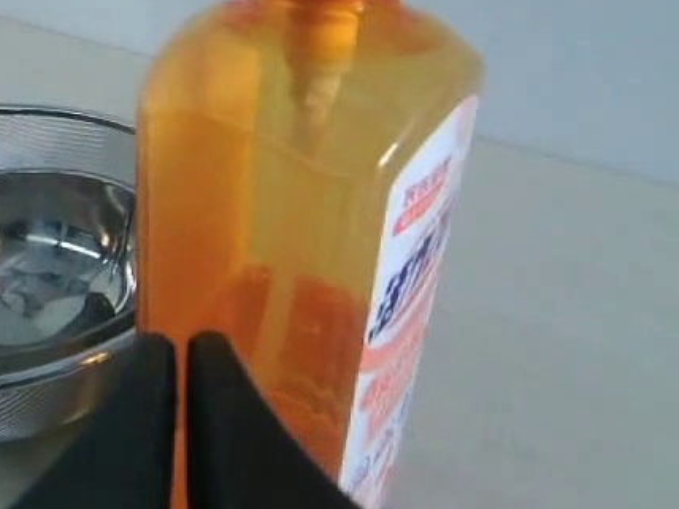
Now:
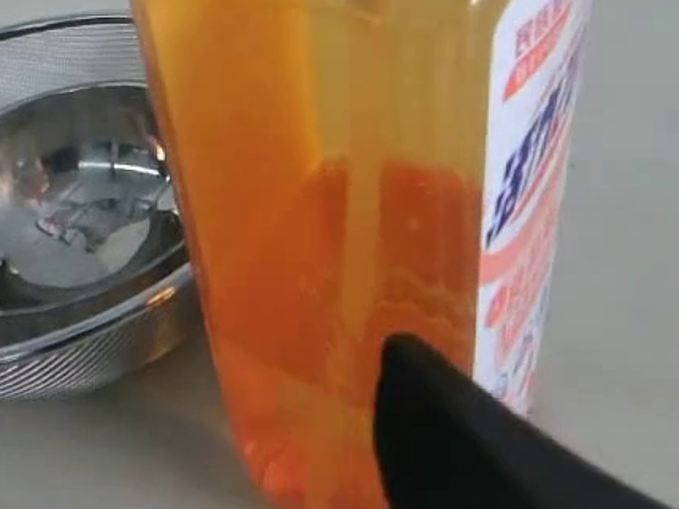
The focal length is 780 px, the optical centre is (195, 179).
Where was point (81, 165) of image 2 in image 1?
[30, 239]
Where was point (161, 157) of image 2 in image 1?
[104, 243]
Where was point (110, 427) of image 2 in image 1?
[17, 479]
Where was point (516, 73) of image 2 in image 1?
[402, 219]
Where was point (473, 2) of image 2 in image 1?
[380, 164]
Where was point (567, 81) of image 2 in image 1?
[438, 232]
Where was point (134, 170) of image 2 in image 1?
[77, 251]
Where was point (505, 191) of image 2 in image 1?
[386, 302]
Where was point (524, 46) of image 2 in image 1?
[409, 201]
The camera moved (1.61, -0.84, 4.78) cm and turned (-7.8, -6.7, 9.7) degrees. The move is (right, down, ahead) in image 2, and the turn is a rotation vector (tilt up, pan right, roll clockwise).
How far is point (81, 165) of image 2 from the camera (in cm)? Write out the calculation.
Match in image 1: (30, 239)
Lens distortion: small
Without the rotation = (30, 239) rotated by (7.8, 6.7, -9.7) degrees = (127, 152)
Shift in x = 127 - 81 = 46 px
Pixels from centre = 127 - 195 = -68 px
Depth = (focal length * move right - pixels from centre * move ahead) / shift = (780 * 1.61 - (-68) * 4.78) / 46 = (1255.8 - (-325.04)) / 46 = 1580.84 / 46 = 34.4 cm
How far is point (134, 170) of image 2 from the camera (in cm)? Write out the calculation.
Match in image 1: (77, 251)
Lens distortion: small
Without the rotation = (77, 251) rotated by (7.8, 6.7, -9.7) degrees = (174, 156)
Shift in x = 174 - 134 = 40 px
Pixels from centre = 174 - 195 = -21 px
Depth = (focal length * move right - pixels from centre * move ahead) / shift = (780 * 1.61 - (-21) * 4.78) / 40 = (1255.8 - (-100.38)) / 40 = 1356.18 / 40 = 33.9 cm
